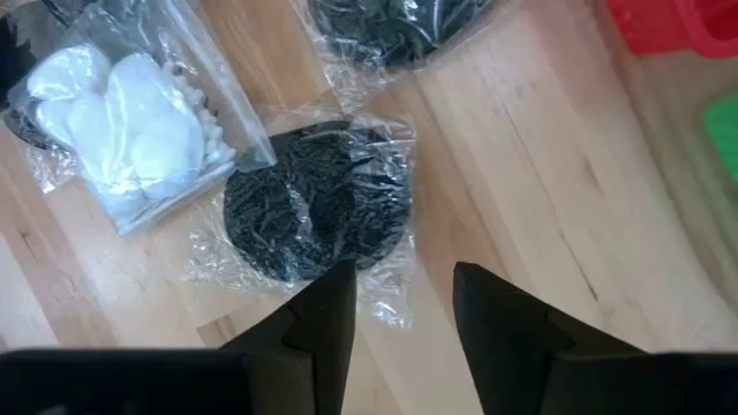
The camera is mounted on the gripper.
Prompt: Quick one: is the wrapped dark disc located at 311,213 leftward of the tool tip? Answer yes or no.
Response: yes

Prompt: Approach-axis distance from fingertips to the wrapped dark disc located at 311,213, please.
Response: 7.0 cm ahead.

